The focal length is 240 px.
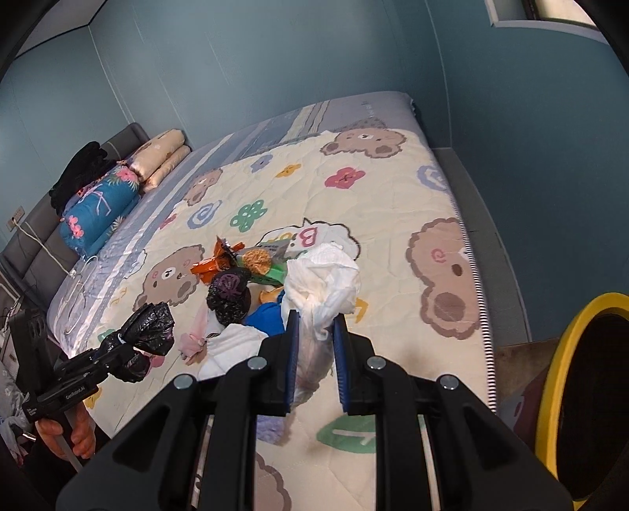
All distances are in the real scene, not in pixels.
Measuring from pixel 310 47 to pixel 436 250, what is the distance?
156.5 centimetres

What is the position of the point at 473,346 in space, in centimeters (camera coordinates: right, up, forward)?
(16.3, -9.6, 19.9)

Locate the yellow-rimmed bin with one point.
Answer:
[550,377]

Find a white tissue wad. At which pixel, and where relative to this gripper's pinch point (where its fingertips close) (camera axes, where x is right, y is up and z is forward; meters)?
(326, 283), offset (0.004, 0.022, -0.008)

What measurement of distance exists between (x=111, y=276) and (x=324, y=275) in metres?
1.036

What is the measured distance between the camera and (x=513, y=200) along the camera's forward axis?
664 millimetres

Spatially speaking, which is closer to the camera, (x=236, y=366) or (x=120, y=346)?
(x=236, y=366)

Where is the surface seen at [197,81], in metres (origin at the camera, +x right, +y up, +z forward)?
(-0.931, 1.353, 1.347)

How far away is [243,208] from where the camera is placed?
55.2cm

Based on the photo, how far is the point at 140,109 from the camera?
1519 mm

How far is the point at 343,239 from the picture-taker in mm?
368

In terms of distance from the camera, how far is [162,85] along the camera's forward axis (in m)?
1.361

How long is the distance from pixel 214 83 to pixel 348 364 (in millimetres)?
2019

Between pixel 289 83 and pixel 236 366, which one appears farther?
pixel 289 83

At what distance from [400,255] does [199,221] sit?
533 mm

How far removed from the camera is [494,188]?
83.3 cm

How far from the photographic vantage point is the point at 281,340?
0.307 feet

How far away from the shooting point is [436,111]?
4.177 ft

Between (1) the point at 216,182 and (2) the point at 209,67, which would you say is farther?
(2) the point at 209,67
